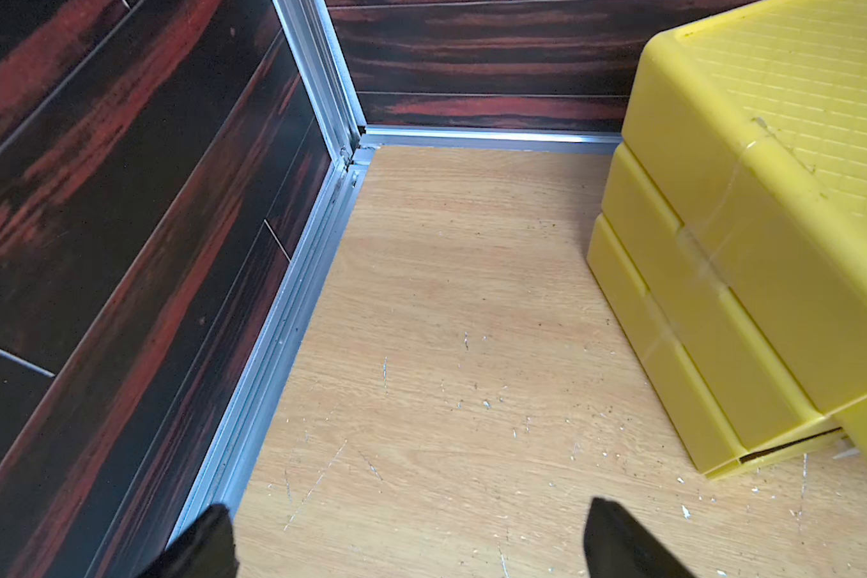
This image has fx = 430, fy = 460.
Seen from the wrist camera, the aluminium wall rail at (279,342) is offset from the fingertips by one hundred thirty-six millimetres left.
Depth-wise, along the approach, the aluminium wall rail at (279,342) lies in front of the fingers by three hundred thirty-two millimetres.
